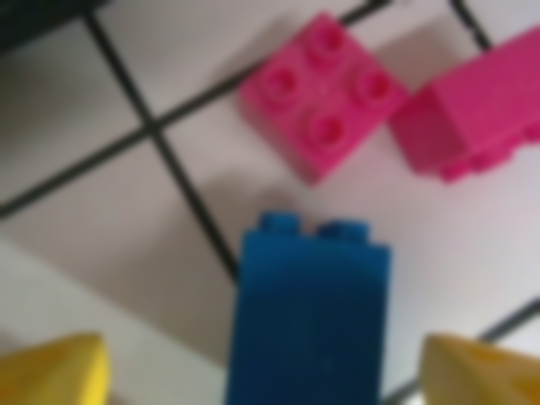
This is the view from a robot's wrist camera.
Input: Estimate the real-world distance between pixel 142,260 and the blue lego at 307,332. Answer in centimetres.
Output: Roughly 5.4 cm.
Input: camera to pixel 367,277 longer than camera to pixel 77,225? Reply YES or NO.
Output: NO.
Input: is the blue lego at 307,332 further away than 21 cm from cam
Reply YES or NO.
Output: NO.
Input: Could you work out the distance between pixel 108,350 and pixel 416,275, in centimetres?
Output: Roughly 8.8 cm.
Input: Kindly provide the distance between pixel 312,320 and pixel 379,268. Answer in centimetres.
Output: Roughly 1.8 cm.
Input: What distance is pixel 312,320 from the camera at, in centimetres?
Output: Roughly 8.9 cm.
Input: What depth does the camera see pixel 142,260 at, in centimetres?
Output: Roughly 11.9 cm.
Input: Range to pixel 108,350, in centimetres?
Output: Roughly 11.5 cm.
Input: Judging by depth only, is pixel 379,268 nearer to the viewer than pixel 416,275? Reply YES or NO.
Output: YES.
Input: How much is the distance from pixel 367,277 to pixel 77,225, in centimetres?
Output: Roughly 8.1 cm.
